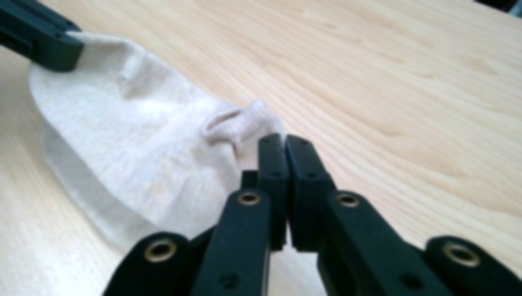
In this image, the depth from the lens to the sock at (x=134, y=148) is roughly 0.152m.
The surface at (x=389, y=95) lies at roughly 0.241m from the camera.
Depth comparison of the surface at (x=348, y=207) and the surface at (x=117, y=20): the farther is the surface at (x=117, y=20).
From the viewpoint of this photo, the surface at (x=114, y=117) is 0.158m away.
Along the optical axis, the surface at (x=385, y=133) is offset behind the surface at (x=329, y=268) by 0.143m.
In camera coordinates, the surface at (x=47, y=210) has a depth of 0.155m.
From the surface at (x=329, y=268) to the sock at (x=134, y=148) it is 0.126m.
